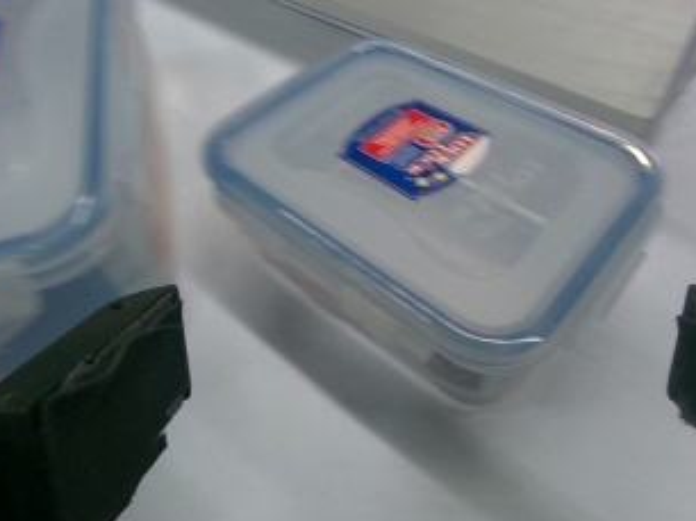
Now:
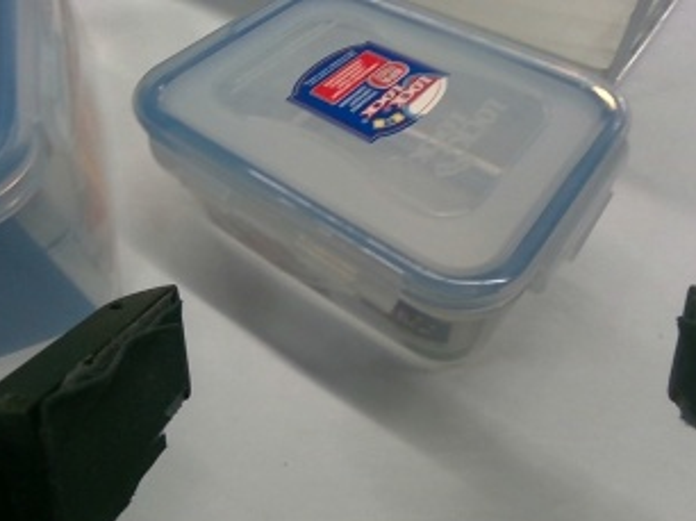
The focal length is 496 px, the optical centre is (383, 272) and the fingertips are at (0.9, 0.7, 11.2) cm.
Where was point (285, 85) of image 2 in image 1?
[336, 141]
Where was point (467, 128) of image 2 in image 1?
[505, 188]
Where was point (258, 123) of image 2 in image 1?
[310, 179]
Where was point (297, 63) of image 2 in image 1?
[349, 119]
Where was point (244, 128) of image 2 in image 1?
[298, 183]
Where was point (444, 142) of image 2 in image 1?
[483, 201]
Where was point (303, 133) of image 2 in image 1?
[351, 189]
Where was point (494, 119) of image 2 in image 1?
[532, 179]
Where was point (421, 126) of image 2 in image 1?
[462, 185]
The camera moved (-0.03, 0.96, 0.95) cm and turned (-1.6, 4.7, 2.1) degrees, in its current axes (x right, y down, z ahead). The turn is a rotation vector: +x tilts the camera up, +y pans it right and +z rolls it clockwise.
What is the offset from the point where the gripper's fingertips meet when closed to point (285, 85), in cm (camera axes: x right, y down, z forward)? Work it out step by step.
Same point in image 1: (336, 141)
Lens distortion: small
With the camera's turn undone = (336, 141) rotated by (1.6, -4.7, -2.1) degrees = (289, 127)
Disparity in y = 127 - 85 = 42 px
Pixels from centre = 127 - 272 = -145 px
Depth = (focal length * move down - pixels from centre * move ahead) / disparity = (496 * 0.96 - (-145) * 0.95) / 42 = (476.16 - (-137.75)) / 42 = 613.91 / 42 = 14.6 cm
Right of the camera = (x - centre x) * depth / focal length = (285 - 383) * 14.6 / 496 = -2.9 cm
Down from the camera = (y - centre y) * depth / focal length = (85 - 272) * 14.6 / 496 = -5.5 cm
Offset = (right, down, depth) - fingertips = (-2.9, -5.5, 14.6) - (0.9, 0.7, 11.2) = (-3.8, -6.2, 3.4) cm
Between the fingers? no
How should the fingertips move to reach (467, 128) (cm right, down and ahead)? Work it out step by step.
Same point in image 1: (505, 188)
Lens distortion: small
With the camera's turn undone = (505, 188) rotated by (1.6, -4.7, -2.1) degrees = (460, 172)
Disparity in y = 172 - 128 = 44 px
Pixels from centre = 172 - 272 = -100 px
Depth = (focal length * move down - pixels from centre * move ahead) / disparity = (496 * 0.96 - (-100) * 0.95) / 44 = (476.16 - (-95)) / 44 = 571.16 / 44 = 13.0 cm
Right of the camera = (x - centre x) * depth / focal length = (467 - 383) * 13.0 / 496 = 2.2 cm
Down from the camera = (y - centre y) * depth / focal length = (128 - 272) * 13.0 / 496 = -3.8 cm
Offset = (right, down, depth) - fingertips = (2.2, -3.8, 13.0) - (0.9, 0.7, 11.2) = (1.3, -4.5, 1.8) cm
Between the fingers? no
